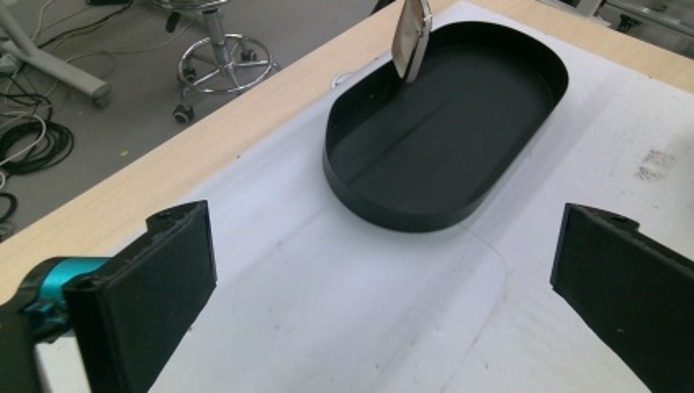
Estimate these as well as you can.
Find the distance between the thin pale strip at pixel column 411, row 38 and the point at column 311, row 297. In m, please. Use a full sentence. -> The straight-line distance between the thin pale strip at pixel column 411, row 38 and the point at column 311, row 297 is 0.215 m.
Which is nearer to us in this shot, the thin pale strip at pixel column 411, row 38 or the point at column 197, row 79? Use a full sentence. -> Between the thin pale strip at pixel column 411, row 38 and the point at column 197, row 79, the one more in the foreground is the thin pale strip at pixel column 411, row 38.
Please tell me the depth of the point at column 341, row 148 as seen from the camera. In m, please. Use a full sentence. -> From the viewpoint of this photo, the point at column 341, row 148 is 0.325 m away.
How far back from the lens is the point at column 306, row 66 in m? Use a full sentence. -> The point at column 306, row 66 is at a depth of 0.431 m.
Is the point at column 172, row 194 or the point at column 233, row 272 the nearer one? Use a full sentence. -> In the depth comparison of the point at column 172, row 194 and the point at column 233, row 272, the closer one is the point at column 233, row 272.
